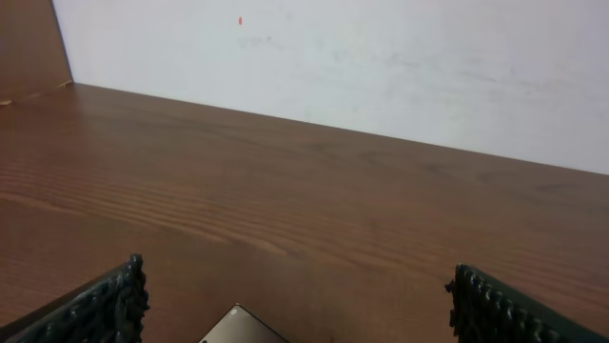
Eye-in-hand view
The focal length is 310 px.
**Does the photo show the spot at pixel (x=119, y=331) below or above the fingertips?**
below

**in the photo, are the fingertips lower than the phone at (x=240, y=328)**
no

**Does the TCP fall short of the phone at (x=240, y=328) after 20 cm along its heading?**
no

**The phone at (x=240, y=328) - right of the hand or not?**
no

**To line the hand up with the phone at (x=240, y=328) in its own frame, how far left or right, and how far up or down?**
5.3 cm left; 14.9 cm down

